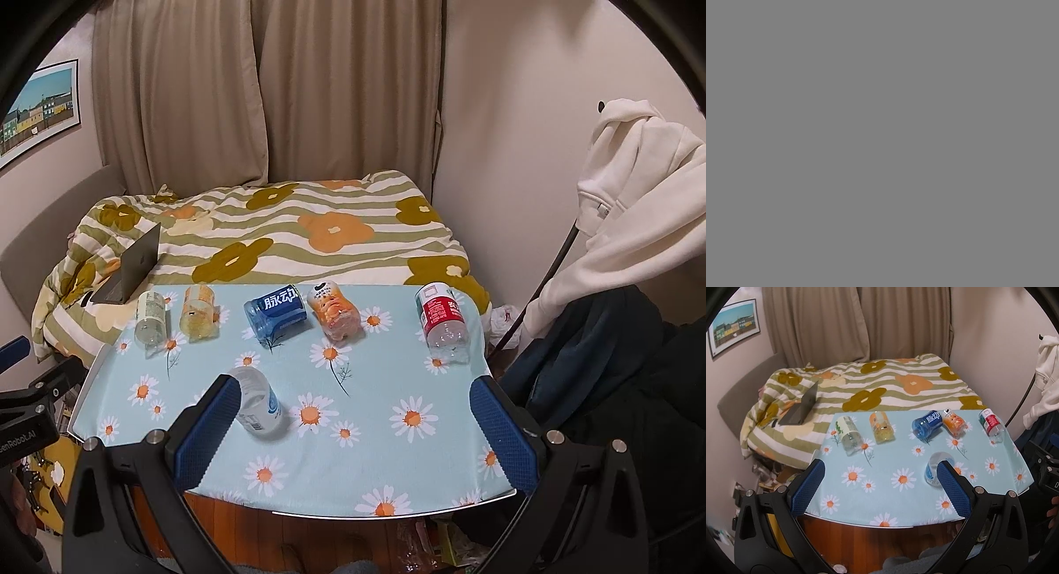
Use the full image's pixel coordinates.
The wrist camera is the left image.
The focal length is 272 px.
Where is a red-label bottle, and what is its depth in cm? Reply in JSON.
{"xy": [441, 320], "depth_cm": 38.0}
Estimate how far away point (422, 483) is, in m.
0.260
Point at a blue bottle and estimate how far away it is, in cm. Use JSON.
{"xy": [276, 315], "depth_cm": 39.2}
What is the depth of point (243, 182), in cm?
140.5
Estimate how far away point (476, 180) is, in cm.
99.2
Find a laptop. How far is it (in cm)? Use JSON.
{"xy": [133, 265], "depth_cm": 71.5}
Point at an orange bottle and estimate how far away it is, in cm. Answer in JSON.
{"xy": [334, 312], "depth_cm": 39.0}
